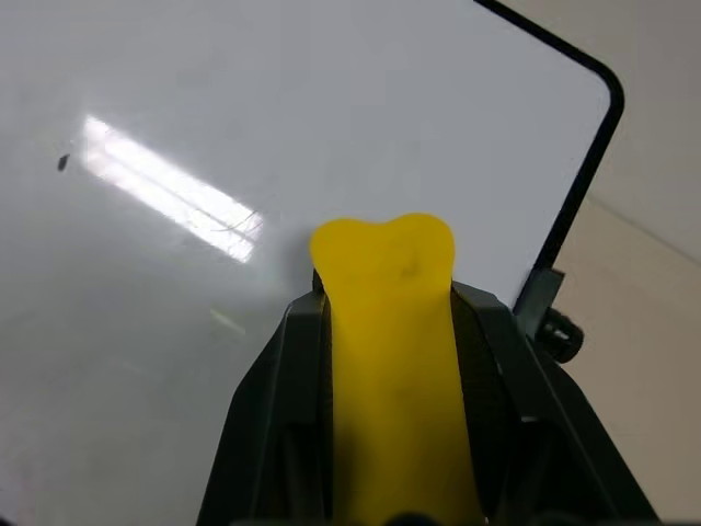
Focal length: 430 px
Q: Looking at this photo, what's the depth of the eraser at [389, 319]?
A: 91mm.
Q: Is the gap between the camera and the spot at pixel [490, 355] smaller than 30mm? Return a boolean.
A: False
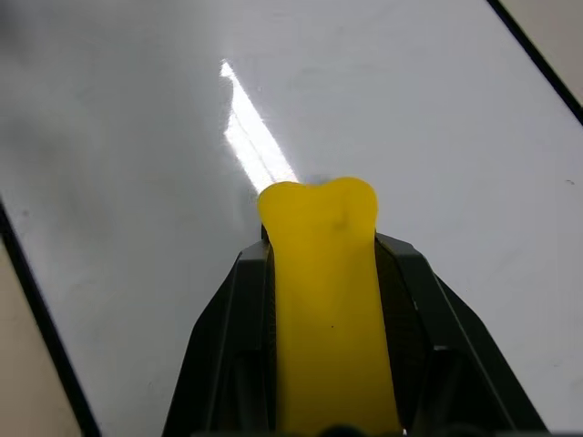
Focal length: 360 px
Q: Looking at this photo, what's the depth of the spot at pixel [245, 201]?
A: 116mm.
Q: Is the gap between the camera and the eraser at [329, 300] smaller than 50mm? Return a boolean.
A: False
